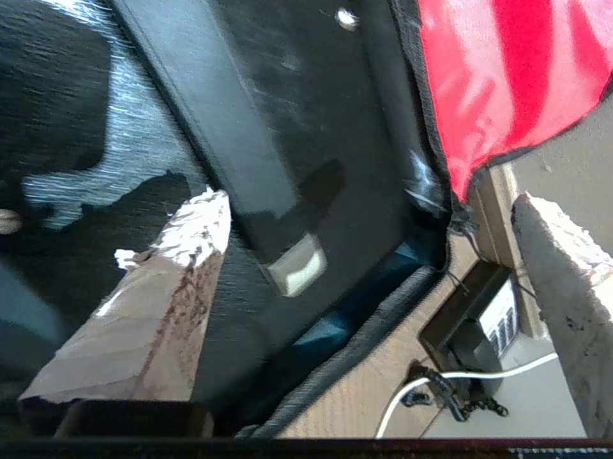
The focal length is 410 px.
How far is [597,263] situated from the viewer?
0.084m

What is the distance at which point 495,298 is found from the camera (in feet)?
1.740

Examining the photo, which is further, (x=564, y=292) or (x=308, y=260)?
(x=308, y=260)

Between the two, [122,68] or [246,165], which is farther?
[246,165]

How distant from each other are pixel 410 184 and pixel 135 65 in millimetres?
149

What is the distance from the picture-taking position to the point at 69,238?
13.9 centimetres

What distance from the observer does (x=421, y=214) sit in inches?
9.39

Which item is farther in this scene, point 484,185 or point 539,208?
point 484,185

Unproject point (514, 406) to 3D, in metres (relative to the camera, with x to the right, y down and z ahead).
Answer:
(0.333, 0.283, 0.627)

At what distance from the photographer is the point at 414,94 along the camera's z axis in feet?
0.671

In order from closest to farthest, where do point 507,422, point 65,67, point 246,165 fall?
point 65,67
point 246,165
point 507,422

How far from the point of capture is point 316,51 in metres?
0.168

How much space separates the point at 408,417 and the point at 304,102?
1.871 feet

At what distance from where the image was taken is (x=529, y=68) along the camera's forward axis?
254 mm

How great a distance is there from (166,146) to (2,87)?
4.5 centimetres

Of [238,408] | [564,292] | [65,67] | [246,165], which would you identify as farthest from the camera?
[238,408]

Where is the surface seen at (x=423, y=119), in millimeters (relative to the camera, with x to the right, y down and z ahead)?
(61, -58, 211)

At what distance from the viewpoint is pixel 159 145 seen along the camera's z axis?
14.3cm

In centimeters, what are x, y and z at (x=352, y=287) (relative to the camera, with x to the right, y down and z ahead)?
(2.5, 3.2, 22.3)

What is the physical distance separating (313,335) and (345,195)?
7.7 centimetres

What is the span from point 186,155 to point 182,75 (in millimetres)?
27

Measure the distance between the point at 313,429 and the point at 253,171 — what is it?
410 mm

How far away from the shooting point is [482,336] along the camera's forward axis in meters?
0.507
